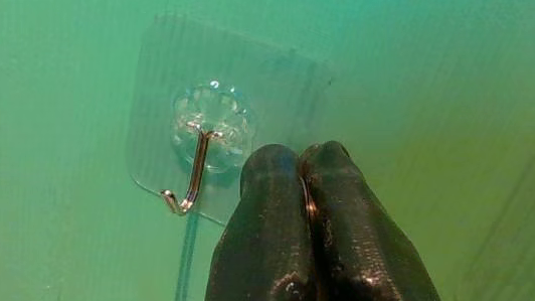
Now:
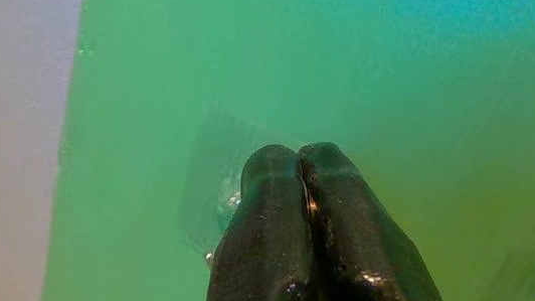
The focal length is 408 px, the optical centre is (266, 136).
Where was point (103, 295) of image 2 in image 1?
[49, 261]
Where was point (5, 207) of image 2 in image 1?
out of view
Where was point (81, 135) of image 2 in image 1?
out of view
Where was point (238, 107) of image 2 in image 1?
[189, 5]
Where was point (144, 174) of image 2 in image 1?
[80, 109]
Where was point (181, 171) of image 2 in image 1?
[126, 99]
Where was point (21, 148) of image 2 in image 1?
out of view
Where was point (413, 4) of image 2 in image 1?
out of view
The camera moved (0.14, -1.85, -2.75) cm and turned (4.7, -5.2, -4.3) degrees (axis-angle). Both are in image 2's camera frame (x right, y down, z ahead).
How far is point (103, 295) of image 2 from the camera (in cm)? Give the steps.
Same point in image 1: (49, 261)
Lens distortion: small
Corrected for the turn = (49, 261) rotated by (-4.7, 5.2, 4.3) degrees = (80, 277)
Shift in x = 80 - 103 = -23 px
Pixels from centre = 80 - 266 = -186 px
Depth = (focal length * move right - pixels from centre * move ahead) / shift = (408 * 0.14 - (-186) * (-2.75)) / (-23) = (57.12 - 511.5) / (-23) = -454.38 / (-23) = 19.8 cm
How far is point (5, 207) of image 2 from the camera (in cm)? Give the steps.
Same point in image 1: out of view, so can't triangulate
Depth: about 22.9 cm
